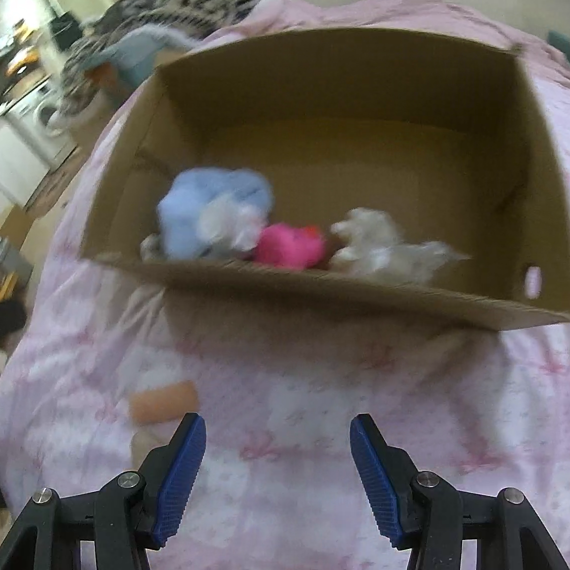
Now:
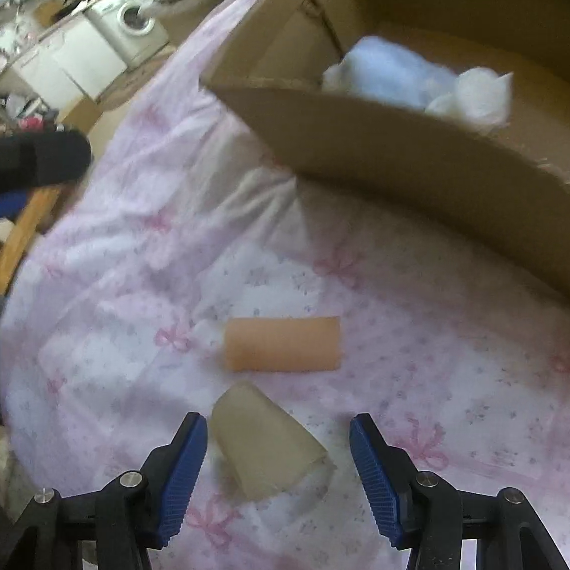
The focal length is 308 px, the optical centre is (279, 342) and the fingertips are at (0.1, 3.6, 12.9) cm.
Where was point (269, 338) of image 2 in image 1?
[156, 401]
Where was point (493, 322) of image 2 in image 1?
[295, 353]
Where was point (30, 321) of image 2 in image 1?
[12, 421]
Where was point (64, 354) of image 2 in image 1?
[41, 439]
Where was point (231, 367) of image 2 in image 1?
[139, 424]
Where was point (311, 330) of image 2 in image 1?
[178, 391]
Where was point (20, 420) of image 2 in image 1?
[17, 493]
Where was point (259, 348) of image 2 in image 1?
[152, 409]
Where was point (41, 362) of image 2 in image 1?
[26, 448]
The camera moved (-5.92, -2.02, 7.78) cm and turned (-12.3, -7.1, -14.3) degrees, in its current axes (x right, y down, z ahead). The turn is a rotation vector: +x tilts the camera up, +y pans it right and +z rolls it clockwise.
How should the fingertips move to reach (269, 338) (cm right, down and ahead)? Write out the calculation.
Same point in image 1: (156, 401)
Lens distortion: too large to triangulate
Estimated depth ≈ 13.1 cm
Right of the camera = (x − centre x) × depth / focal length = (269 − 279) × 13.1 / 308 = -0.4 cm
Down from the camera = (y − centre y) × depth / focal length = (338 − 342) × 13.1 / 308 = -0.2 cm
Offset = (right, down, depth) − fingertips = (-0.4, -0.2, 13.1) − (0.1, 3.6, 12.9) = (-0.5, -3.8, 0.2) cm
If I closed now, would that point be between the fingertips? no
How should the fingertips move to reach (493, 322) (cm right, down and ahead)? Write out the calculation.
Same point in image 1: (295, 353)
Lens distortion: too large to triangulate
Estimated depth ≈ 11.5 cm
Right of the camera ≈ 9.7 cm
Down from the camera ≈ -0.9 cm
Offset = (right, down, depth) − fingertips = (9.7, -0.9, 11.5) − (0.1, 3.6, 12.9) = (9.6, -4.5, -1.4) cm
If I closed now, would that point be between the fingertips? no
